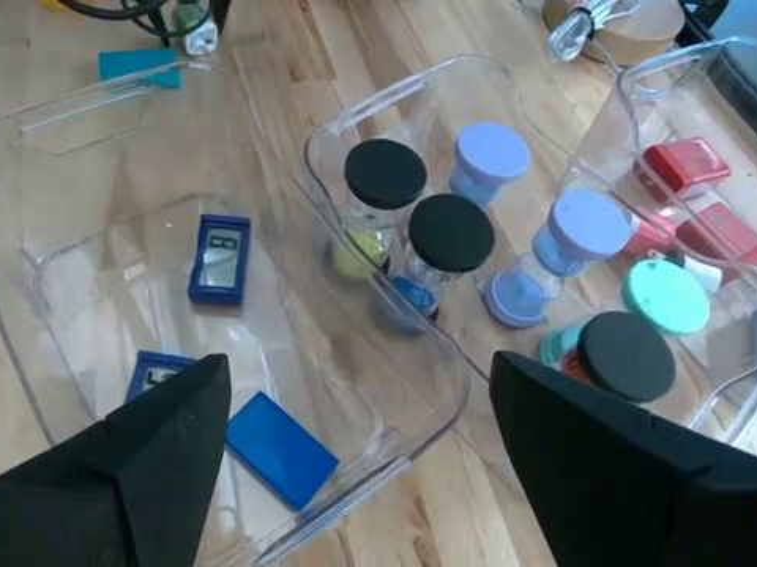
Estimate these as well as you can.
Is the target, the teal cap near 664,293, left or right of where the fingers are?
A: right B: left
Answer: A: right
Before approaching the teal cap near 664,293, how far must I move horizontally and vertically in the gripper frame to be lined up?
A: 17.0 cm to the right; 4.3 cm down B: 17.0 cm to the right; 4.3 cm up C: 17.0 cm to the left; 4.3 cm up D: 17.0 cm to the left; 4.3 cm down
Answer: A: 17.0 cm to the right; 4.3 cm down
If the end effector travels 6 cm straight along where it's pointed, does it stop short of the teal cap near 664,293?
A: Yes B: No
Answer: A: Yes
